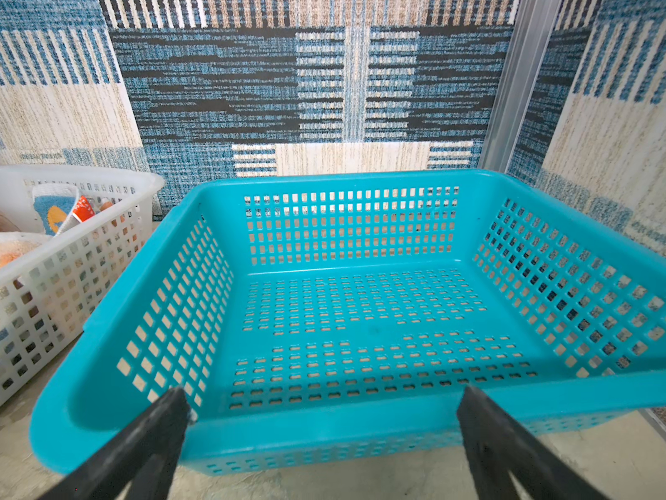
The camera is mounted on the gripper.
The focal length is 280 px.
Measured from the camera, the point at (314, 358) is 25cm away.
Of the point at (46, 422) and the point at (494, 300), the lower depth value goes to the point at (46, 422).
The depth at the point at (324, 47) is 39cm.
